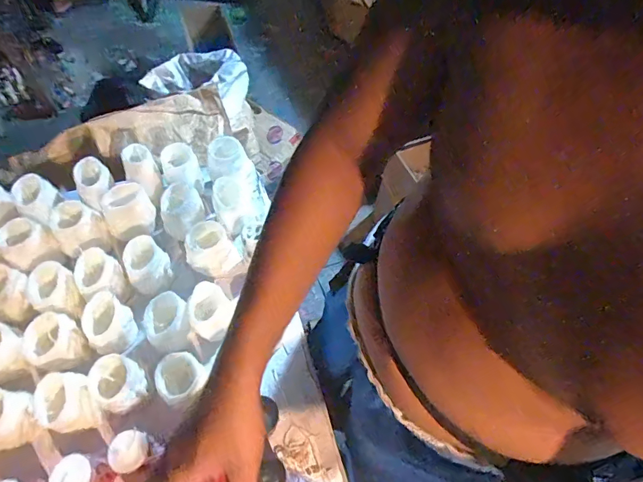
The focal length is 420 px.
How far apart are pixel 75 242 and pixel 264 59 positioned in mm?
1507

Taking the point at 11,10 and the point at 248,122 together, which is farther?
the point at 11,10

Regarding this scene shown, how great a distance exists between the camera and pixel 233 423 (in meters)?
0.379

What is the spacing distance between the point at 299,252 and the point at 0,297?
535 mm

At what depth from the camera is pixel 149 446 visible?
0.560m

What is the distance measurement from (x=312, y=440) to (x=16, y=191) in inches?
26.02

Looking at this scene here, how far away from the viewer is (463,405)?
0.366 metres

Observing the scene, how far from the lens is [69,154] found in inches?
39.03

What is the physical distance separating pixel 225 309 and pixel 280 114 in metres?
1.451

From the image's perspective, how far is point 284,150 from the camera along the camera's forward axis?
1.360 m

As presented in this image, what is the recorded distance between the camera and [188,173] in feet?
2.592

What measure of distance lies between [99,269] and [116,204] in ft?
0.372

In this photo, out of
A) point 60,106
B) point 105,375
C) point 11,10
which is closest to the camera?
point 105,375

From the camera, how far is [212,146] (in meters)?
0.800

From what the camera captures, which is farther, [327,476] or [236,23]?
[236,23]

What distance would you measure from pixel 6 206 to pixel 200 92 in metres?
0.528

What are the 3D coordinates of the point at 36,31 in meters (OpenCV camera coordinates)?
(-1.188, -0.875, 1.750)

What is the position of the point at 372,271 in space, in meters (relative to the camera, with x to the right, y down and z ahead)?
(0.057, 0.035, 0.474)

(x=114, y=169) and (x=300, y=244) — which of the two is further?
(x=114, y=169)

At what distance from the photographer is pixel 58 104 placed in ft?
6.360

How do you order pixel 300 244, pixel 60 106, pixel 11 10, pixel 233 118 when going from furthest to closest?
1. pixel 60 106
2. pixel 11 10
3. pixel 233 118
4. pixel 300 244

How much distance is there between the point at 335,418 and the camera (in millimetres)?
666

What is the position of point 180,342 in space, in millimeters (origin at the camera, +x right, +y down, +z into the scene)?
(-234, 169, 696)
